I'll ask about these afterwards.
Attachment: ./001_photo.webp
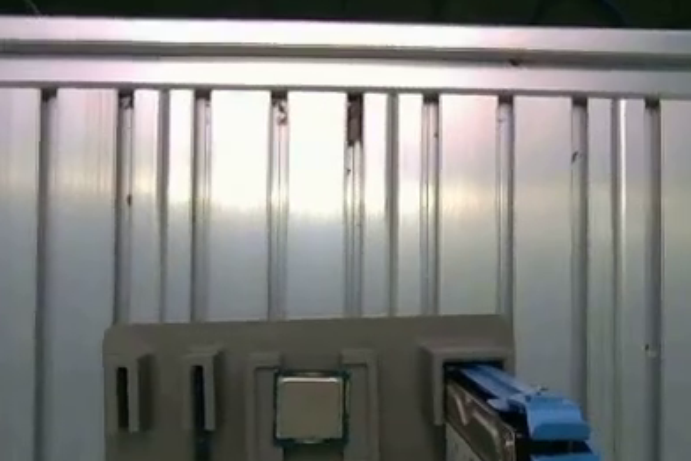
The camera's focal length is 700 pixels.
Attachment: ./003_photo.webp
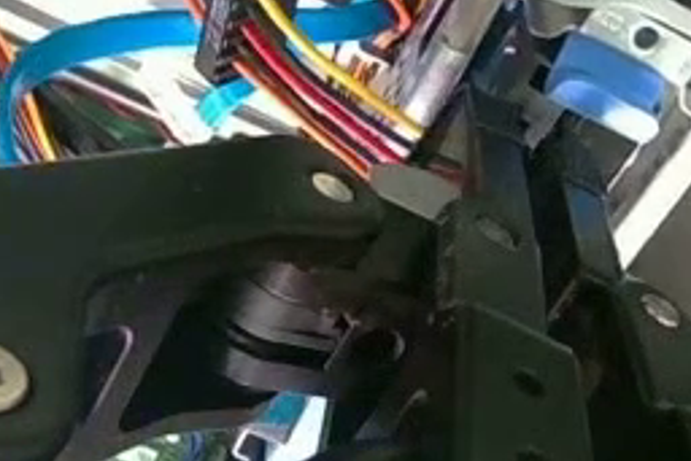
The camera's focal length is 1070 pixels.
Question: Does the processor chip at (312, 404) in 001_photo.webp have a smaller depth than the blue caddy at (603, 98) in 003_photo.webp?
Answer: no

